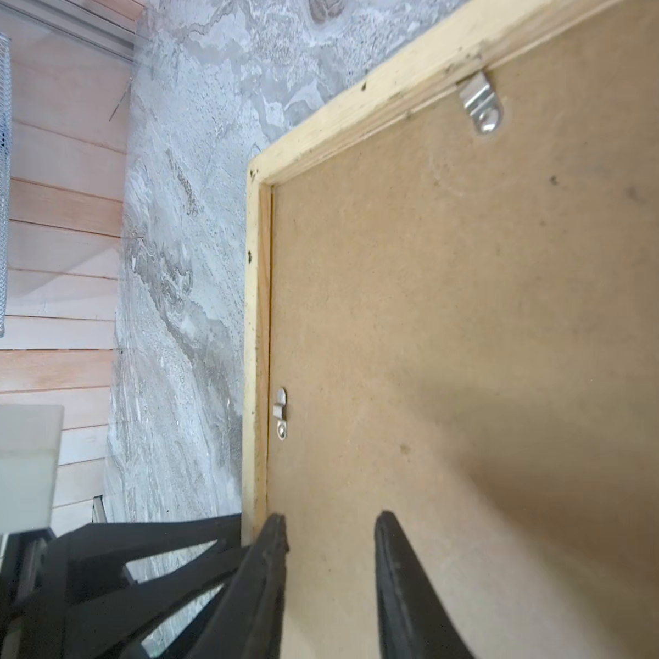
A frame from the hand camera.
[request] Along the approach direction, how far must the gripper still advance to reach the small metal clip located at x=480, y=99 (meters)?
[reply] 0.058 m.
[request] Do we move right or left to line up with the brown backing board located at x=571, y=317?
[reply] Right, judging by the image.
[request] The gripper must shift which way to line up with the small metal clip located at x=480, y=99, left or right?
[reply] I'd say right.
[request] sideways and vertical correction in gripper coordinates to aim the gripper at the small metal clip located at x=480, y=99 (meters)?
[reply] It's 0.045 m right and 0.094 m up in the gripper's frame.
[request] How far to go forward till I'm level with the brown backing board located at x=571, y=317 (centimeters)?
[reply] Close to 1.6 cm.
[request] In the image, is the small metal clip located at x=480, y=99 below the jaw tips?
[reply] No.
